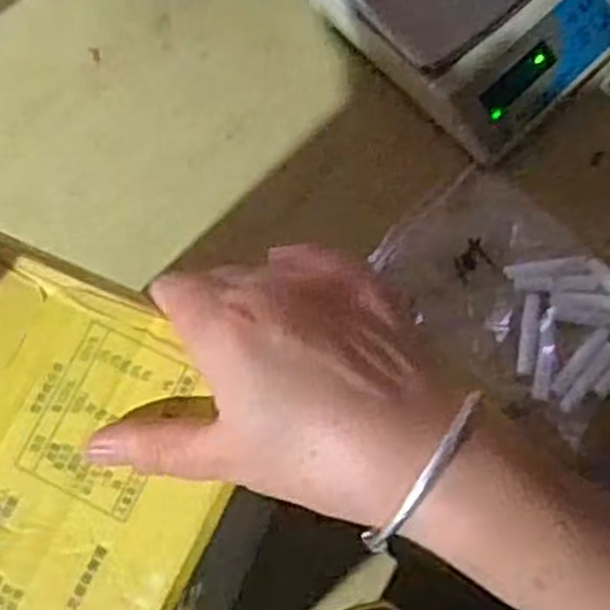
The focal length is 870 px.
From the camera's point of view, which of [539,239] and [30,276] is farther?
[539,239]

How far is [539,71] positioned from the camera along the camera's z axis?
76.5 centimetres

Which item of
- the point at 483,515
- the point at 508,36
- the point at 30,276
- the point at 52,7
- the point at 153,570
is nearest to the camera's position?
the point at 483,515

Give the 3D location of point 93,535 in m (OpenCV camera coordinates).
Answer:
(-0.081, 0.088, 0.335)

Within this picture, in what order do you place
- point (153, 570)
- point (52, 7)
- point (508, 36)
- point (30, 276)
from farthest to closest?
point (52, 7), point (508, 36), point (30, 276), point (153, 570)

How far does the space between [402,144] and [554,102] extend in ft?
0.47

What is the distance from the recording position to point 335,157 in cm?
77.8

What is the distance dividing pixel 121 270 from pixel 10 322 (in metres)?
0.42

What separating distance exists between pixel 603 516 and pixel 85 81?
0.66 metres

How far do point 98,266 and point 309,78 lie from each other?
0.26 meters

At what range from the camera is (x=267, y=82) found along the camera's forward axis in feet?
2.62

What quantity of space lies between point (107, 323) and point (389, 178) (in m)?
0.46

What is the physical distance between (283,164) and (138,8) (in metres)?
0.21

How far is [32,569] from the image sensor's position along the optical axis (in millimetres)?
333

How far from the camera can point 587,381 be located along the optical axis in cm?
72.5

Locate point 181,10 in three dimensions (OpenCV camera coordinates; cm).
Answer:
(-11.9, -28.4, 82.0)

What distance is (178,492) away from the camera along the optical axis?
337mm

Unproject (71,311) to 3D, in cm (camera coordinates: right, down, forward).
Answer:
(-9.6, 0.3, 35.6)

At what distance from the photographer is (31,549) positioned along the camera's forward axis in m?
0.33

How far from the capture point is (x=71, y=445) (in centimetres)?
34.4

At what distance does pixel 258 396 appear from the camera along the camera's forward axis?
302mm

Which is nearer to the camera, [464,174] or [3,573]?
[3,573]

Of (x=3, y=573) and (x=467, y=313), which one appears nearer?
(x=3, y=573)
